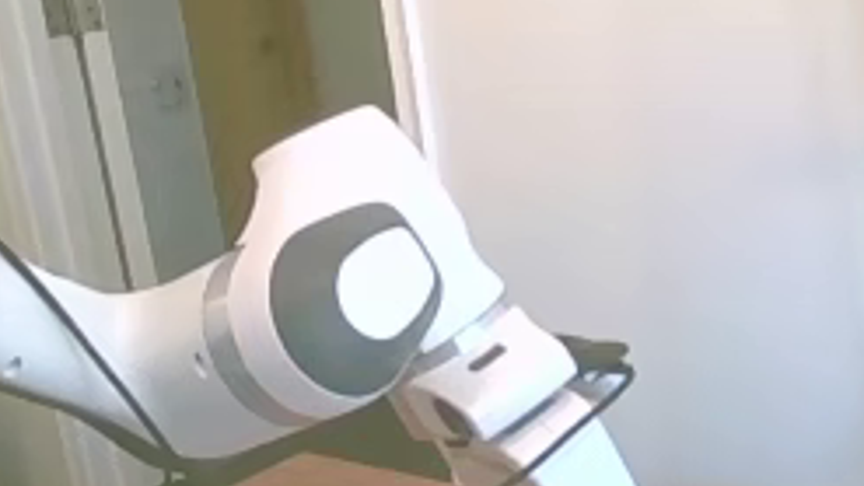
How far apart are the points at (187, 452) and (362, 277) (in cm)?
14.0
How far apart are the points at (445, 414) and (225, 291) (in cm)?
13.4
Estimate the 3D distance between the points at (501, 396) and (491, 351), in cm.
4.0
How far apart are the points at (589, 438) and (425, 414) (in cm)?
9.4
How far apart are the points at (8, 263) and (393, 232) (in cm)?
18.1
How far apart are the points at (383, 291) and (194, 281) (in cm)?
10.0
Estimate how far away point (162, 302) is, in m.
0.689
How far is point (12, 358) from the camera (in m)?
0.631
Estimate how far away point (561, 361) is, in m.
0.692
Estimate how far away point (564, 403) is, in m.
0.692
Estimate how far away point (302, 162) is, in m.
0.687
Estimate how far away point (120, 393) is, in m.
0.680
